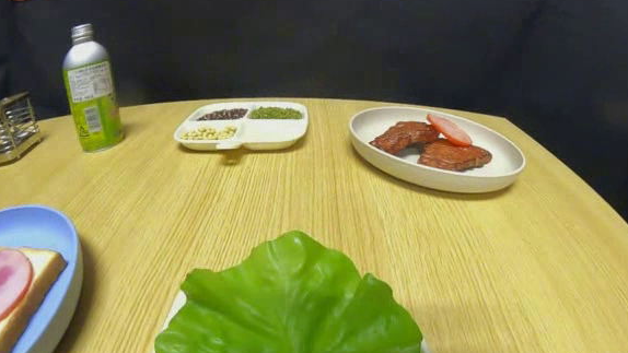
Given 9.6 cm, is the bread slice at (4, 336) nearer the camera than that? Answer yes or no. no
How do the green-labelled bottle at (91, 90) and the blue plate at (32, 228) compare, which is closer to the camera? The blue plate is in front.
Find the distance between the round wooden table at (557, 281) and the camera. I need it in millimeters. It's roughly 219 mm from the lens.
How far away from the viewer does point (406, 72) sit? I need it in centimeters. 65 cm or so.
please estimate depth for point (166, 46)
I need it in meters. About 0.65 m.
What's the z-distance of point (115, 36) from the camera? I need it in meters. 0.63 m from the camera.
